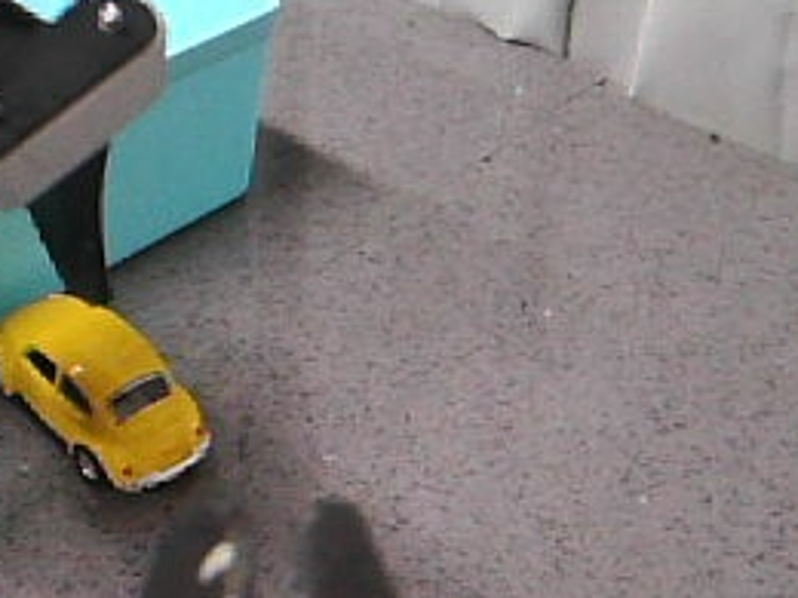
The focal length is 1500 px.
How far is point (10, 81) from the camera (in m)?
0.392
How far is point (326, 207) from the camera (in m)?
0.705
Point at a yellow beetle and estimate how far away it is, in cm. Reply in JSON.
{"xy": [69, 354], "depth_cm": 55.0}
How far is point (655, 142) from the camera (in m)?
0.760
